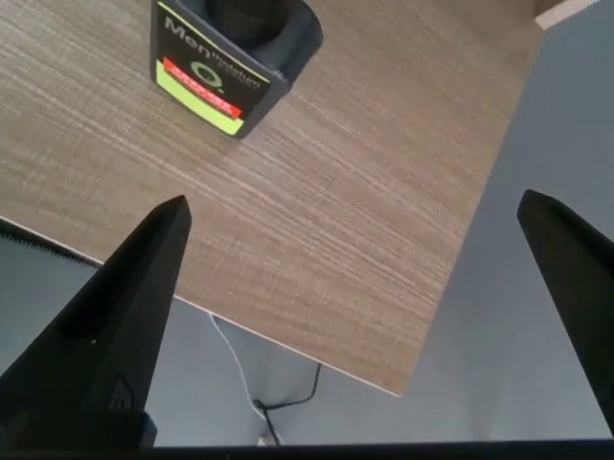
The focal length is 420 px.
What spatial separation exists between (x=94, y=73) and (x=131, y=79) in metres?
0.019

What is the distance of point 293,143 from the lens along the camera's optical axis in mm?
272

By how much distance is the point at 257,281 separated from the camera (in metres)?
0.261

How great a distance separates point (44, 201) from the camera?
0.729 feet

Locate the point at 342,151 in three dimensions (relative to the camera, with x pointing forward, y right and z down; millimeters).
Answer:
(284, 24, -54)

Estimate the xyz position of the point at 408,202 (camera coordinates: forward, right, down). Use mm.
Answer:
(302, 74, -20)

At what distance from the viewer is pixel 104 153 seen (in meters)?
0.233

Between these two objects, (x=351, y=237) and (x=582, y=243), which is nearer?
(x=582, y=243)

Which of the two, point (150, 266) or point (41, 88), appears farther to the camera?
point (41, 88)

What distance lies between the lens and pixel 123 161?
23.6cm

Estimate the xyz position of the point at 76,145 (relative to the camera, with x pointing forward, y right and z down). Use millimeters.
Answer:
(228, -125, -46)

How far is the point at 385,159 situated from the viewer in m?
0.296

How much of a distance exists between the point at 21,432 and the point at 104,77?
0.219 meters

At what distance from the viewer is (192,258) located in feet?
0.816

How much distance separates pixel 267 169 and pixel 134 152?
0.078 m

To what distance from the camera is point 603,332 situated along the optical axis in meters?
0.084

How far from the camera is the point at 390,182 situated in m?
0.298

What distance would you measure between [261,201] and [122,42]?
11.9 cm

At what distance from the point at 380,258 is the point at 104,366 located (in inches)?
9.35

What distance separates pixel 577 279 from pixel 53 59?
25.8 cm

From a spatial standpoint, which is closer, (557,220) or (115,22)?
(557,220)
